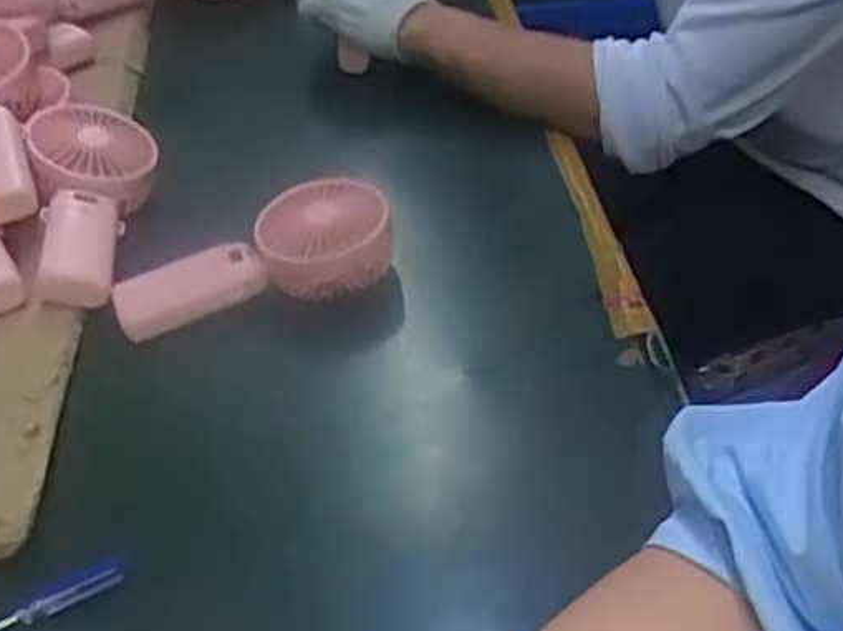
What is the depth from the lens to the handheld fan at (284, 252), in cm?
67.5
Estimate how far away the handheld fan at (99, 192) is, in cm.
69.9
